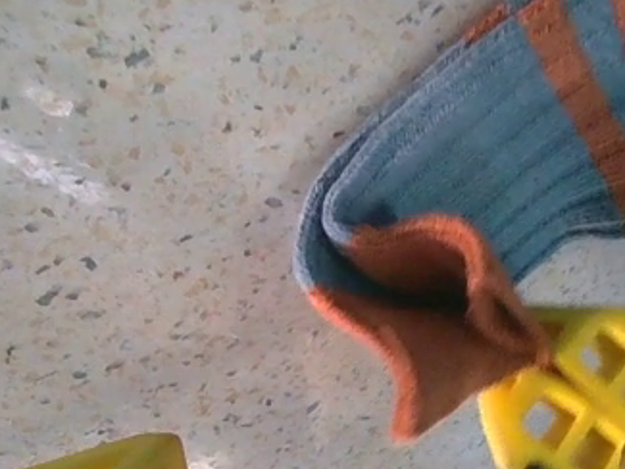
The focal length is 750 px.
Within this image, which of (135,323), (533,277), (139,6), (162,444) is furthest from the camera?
(533,277)

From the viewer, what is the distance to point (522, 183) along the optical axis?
0.177m

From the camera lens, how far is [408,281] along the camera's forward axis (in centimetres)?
15.9

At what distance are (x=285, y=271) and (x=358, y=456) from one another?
0.380ft

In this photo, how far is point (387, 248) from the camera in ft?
0.502

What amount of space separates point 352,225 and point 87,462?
80 mm

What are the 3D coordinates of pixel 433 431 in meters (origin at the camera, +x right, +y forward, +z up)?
(0.046, 0.284, -0.075)

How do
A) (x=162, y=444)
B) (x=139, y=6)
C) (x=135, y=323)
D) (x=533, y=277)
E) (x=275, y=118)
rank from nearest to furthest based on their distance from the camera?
1. (x=162, y=444)
2. (x=139, y=6)
3. (x=275, y=118)
4. (x=135, y=323)
5. (x=533, y=277)

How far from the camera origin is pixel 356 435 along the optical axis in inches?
10.02

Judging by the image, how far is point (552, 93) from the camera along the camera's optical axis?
16.1 cm

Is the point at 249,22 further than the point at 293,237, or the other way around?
the point at 293,237

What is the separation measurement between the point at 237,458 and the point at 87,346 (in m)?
0.080

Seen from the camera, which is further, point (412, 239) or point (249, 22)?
point (412, 239)

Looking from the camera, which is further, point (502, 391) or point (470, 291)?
point (502, 391)

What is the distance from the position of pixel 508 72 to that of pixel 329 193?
1.78 inches

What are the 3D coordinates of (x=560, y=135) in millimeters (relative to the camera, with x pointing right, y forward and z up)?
(58, 171, 23)

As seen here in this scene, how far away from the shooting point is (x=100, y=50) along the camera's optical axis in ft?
0.394

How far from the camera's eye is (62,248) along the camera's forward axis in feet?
0.473

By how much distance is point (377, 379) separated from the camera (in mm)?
235

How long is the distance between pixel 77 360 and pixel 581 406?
0.113m

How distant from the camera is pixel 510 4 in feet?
0.474

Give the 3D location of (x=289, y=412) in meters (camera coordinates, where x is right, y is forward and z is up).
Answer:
(-0.006, 0.224, -0.052)

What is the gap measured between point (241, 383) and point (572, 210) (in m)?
0.099
